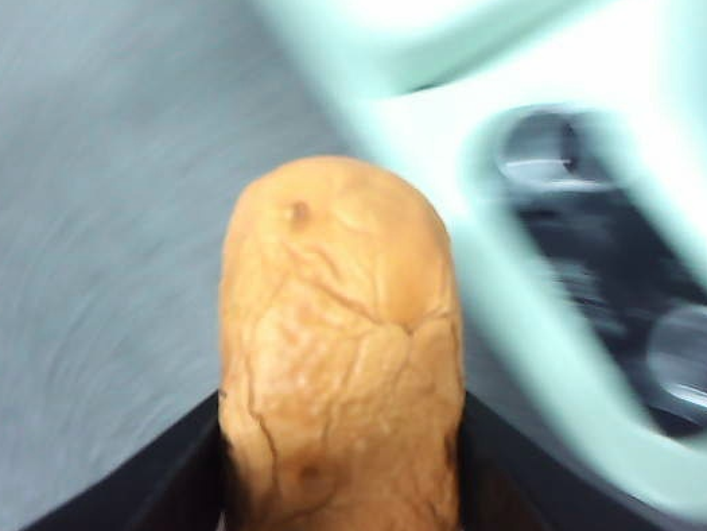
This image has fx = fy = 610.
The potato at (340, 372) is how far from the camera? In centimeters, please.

9.6 centimeters

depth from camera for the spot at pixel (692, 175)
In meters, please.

0.218 meters

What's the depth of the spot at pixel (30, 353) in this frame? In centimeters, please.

25.3 centimeters

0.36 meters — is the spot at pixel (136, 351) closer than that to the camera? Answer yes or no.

yes

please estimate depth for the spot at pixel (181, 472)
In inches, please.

3.5 inches

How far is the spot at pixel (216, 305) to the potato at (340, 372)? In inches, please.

6.8 inches

